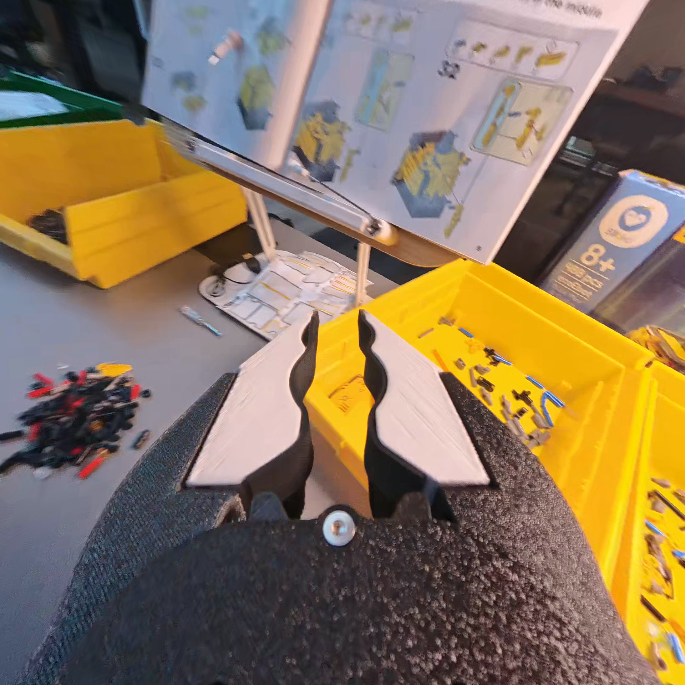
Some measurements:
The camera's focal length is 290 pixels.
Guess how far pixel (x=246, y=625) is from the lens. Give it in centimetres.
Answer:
Its depth is about 4.1 cm.
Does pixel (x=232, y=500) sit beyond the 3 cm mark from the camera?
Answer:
yes
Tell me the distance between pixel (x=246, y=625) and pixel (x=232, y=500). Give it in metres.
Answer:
0.022 m
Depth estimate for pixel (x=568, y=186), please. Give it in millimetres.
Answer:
Pixel (x=568, y=186) sits about 2307 mm away.
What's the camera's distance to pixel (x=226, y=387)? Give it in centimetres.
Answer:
I'd say 8.8 cm.
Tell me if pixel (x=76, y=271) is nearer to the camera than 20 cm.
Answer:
no
